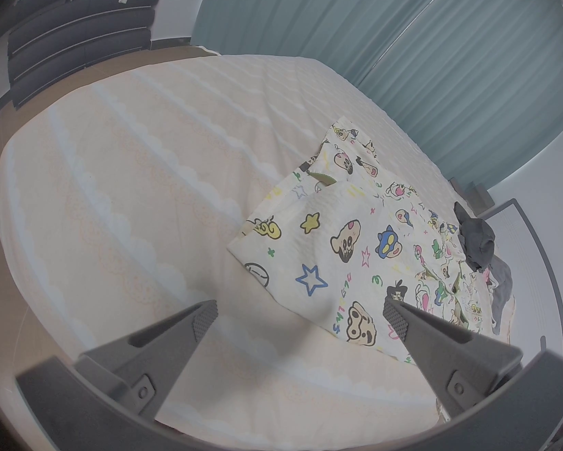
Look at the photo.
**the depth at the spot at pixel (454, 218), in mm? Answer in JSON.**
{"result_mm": 584}

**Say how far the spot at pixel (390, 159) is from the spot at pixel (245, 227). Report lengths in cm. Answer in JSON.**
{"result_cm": 51}

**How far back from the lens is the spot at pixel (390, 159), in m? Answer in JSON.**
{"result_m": 0.46}

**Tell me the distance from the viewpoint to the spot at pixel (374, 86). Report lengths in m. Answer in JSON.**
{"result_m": 1.01}

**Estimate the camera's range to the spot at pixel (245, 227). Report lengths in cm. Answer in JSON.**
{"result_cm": 16}

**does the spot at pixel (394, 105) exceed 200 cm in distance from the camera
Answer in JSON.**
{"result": false}

